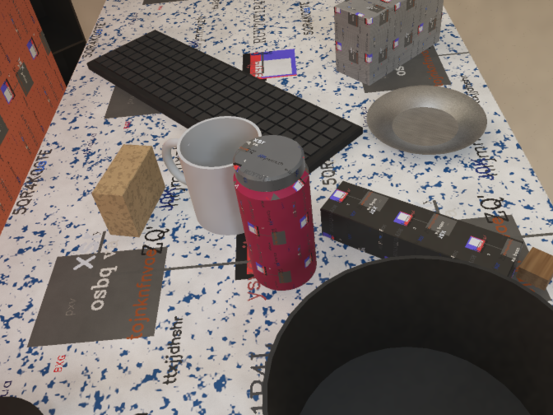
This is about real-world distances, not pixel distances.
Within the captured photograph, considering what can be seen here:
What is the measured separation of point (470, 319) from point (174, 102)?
1.609 feet

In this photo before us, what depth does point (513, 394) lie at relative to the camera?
0.429m

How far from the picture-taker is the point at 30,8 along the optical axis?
111.8cm

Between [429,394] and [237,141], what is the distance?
319 mm

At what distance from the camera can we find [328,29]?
89.1cm

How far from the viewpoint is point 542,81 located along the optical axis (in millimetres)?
1818

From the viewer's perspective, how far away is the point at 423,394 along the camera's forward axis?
1.435 feet

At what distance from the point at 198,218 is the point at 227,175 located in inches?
3.34

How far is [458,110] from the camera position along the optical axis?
0.687 m

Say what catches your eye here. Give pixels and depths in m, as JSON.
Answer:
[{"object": "block", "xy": [538, 268], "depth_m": 0.497}, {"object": "box", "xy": [383, 34], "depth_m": 0.729}, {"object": "mug", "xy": [211, 182], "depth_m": 0.538}, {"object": "plate", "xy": [426, 119], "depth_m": 0.689}]

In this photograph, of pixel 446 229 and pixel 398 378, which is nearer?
pixel 398 378

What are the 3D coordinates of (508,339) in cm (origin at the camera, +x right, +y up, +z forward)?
(16.9, -9.6, 40.3)

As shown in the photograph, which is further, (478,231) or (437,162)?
(437,162)

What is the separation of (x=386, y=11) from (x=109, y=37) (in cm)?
48.4

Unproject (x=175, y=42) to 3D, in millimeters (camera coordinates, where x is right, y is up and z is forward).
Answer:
(-156, 256, 874)

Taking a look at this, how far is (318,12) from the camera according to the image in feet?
3.070

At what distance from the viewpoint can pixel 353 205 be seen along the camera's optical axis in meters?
0.545

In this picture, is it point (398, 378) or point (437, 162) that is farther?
point (437, 162)
